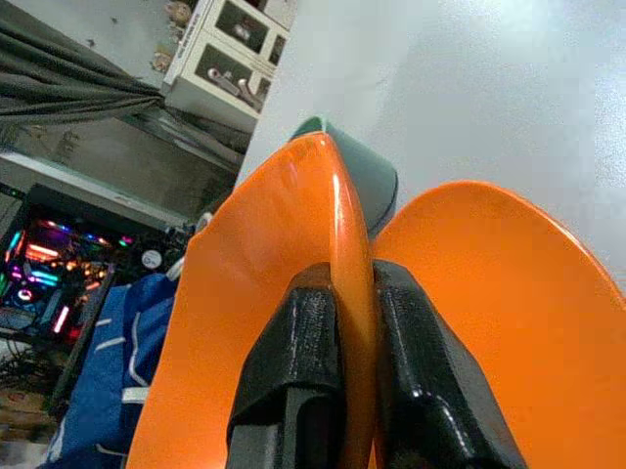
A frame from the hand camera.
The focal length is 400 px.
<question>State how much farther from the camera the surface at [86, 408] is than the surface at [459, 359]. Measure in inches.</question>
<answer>My estimate is 22.9 inches.</answer>
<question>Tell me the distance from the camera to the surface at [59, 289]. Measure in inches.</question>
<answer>That's 45.6 inches.</answer>
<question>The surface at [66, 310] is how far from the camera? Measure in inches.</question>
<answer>45.5 inches or so.</answer>
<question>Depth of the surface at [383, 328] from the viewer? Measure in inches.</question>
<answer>I'd estimate 2.6 inches.</answer>
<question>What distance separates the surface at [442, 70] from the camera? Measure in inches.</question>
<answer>Maybe 13.2 inches.</answer>
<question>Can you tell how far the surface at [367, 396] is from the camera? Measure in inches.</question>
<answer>It's 2.5 inches away.</answer>
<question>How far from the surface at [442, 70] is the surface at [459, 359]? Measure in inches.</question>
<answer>My estimate is 12.9 inches.</answer>
